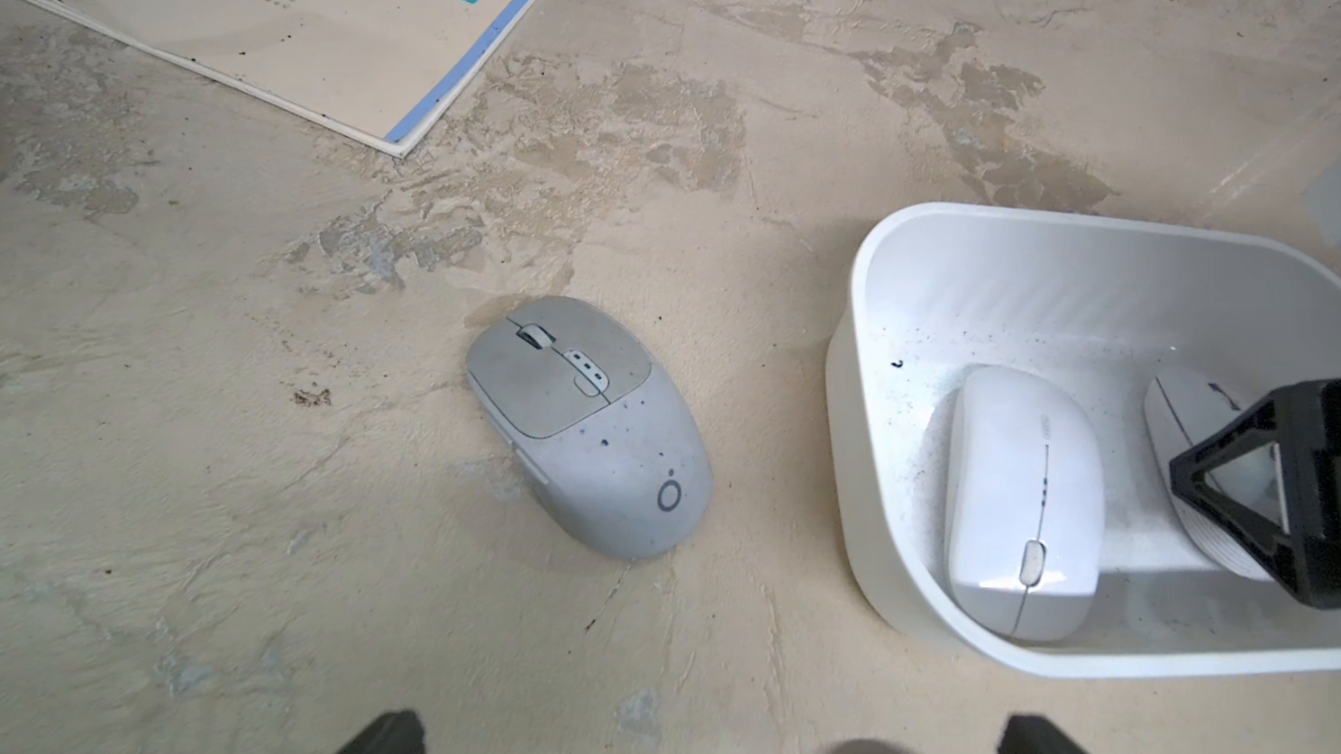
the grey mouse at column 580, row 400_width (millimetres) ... 59
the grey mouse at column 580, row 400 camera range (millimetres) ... 208
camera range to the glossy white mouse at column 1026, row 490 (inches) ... 9.0
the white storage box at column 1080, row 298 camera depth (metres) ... 0.281
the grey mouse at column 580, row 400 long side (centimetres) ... 10.4
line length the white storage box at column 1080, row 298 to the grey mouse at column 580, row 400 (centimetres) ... 23.2
